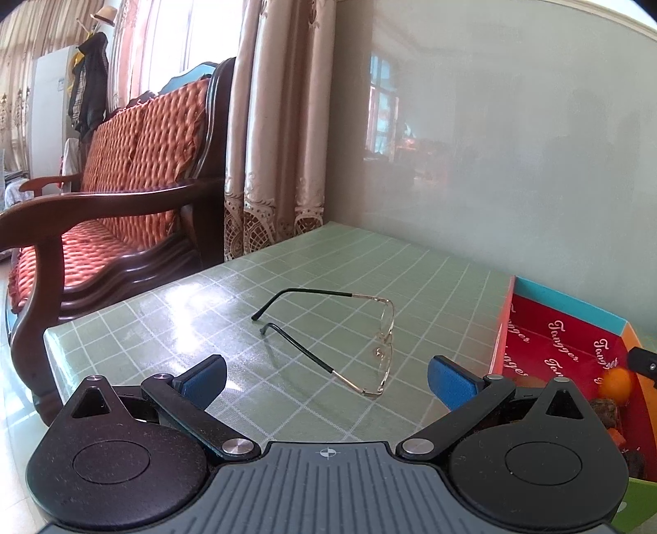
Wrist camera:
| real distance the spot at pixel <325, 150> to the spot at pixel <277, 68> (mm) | 200 |
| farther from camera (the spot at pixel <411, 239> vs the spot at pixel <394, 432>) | spot at pixel <411, 239> |
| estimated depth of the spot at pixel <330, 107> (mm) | 592 |
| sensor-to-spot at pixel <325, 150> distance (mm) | 586 |
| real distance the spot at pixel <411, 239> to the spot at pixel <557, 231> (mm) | 288 |
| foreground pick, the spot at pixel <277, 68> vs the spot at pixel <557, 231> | spot at pixel <557, 231> |
